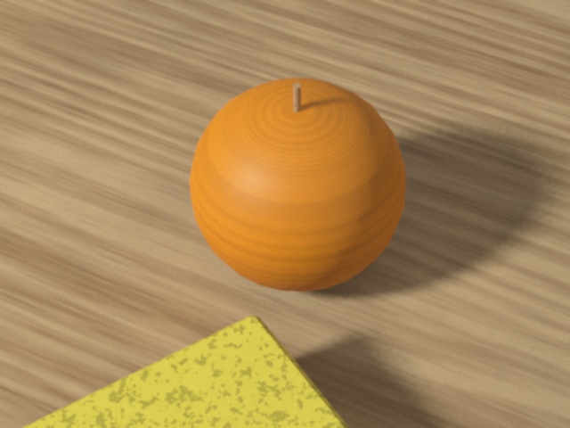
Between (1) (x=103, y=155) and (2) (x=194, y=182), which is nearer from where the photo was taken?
(2) (x=194, y=182)

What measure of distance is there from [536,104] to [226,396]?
0.665 feet

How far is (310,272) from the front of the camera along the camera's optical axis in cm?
43.9

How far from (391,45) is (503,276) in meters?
0.132

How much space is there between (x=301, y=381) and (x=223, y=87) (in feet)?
0.578

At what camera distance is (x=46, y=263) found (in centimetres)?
48.3

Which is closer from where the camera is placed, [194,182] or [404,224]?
[194,182]

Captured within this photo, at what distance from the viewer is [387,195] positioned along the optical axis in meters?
0.439

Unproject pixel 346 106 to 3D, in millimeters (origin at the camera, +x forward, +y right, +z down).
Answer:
(442, 20, -35)

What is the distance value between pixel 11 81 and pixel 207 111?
82 mm

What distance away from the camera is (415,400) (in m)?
0.439

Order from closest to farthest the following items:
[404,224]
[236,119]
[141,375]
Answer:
[141,375] < [236,119] < [404,224]

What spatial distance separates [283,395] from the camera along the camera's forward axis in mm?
402

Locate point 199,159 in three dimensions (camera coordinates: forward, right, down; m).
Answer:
(0.447, -0.028, -0.018)

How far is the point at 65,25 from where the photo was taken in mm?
577

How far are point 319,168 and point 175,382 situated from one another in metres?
0.080

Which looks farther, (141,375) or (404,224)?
(404,224)

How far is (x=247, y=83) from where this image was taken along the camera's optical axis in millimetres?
549

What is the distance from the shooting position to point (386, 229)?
0.446 meters

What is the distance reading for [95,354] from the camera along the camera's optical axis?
45.4cm

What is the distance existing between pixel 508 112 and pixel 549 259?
0.078 m

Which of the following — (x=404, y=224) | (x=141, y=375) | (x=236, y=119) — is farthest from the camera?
(x=404, y=224)

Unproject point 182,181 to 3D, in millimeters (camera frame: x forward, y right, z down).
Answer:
(511, -38, -12)
